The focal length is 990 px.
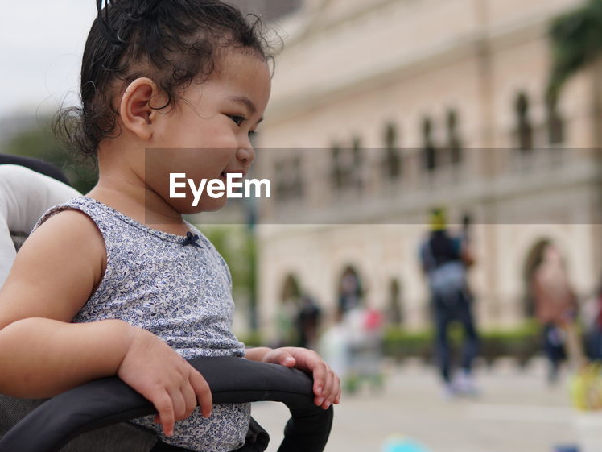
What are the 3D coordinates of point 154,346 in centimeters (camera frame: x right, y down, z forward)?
(-18, 15, 124)

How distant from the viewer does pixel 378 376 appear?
1092 centimetres

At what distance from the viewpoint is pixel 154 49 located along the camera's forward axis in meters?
1.43

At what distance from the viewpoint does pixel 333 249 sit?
108 ft

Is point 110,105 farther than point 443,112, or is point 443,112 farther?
point 443,112

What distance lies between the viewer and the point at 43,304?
4.25 feet

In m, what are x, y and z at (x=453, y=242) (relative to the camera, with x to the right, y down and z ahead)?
(1.35, 0.15, 8.80)

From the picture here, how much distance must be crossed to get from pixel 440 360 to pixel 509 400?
2.32 feet

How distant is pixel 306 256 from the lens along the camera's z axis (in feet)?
112

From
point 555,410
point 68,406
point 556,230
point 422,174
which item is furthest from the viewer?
point 422,174

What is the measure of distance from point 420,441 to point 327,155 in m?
26.0

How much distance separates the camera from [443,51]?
28.1m

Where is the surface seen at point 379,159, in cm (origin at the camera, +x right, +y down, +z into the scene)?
(249, -212, 3151)

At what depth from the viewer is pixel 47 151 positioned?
2141 millimetres

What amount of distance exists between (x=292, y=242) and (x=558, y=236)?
1157cm

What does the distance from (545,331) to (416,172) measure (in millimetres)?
16401

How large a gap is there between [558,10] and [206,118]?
25.3 metres

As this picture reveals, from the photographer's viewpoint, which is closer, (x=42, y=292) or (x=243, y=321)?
(x=42, y=292)

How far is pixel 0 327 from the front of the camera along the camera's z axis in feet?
4.17

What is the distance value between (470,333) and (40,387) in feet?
25.9

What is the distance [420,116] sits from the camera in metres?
29.4

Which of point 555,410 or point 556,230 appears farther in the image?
point 556,230

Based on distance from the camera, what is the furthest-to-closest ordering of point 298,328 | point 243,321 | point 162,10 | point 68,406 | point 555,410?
1. point 243,321
2. point 298,328
3. point 555,410
4. point 162,10
5. point 68,406
